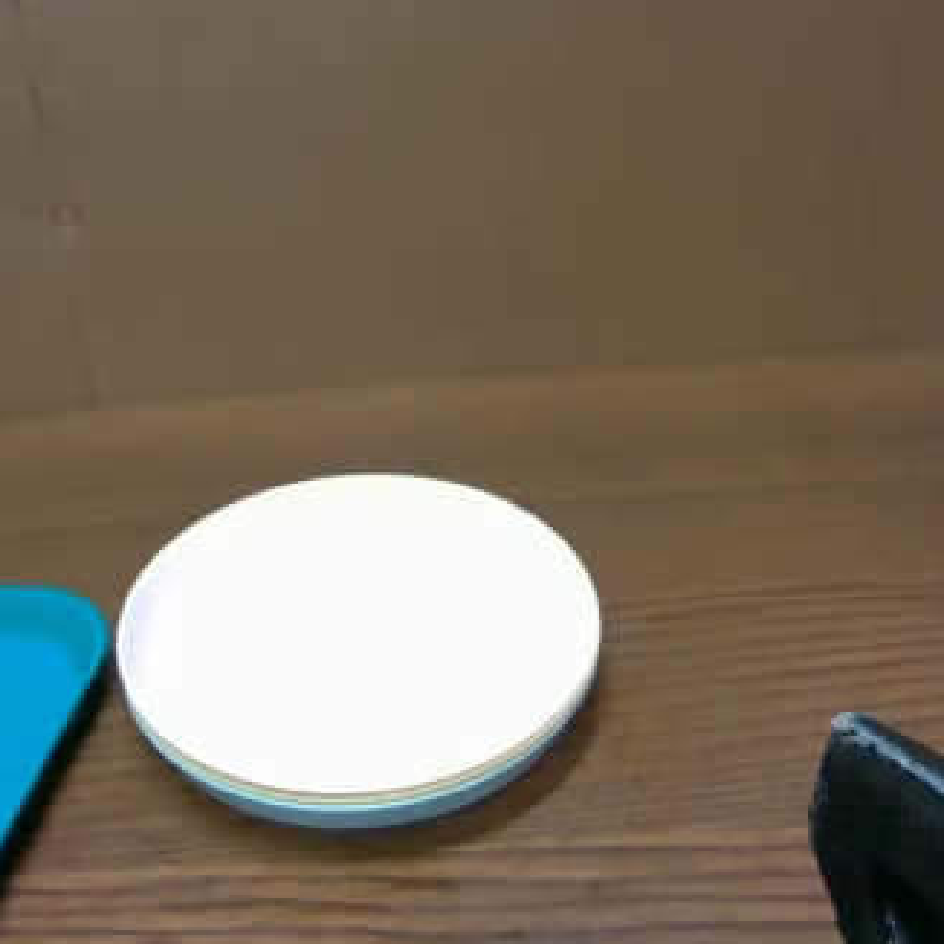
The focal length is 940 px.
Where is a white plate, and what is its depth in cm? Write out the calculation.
Pixel: (357, 629)
Endpoints: (120, 639), (597, 639)
Size in the image = 597 - 120 = 477 px
Physical size ≈ 18.1 cm
Distance from the camera = focal length * physical size / size in the image = 940 * 18.1 / 477 = 35.7 cm
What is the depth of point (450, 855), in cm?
29.5
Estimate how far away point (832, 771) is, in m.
0.092
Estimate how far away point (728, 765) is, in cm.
31.8
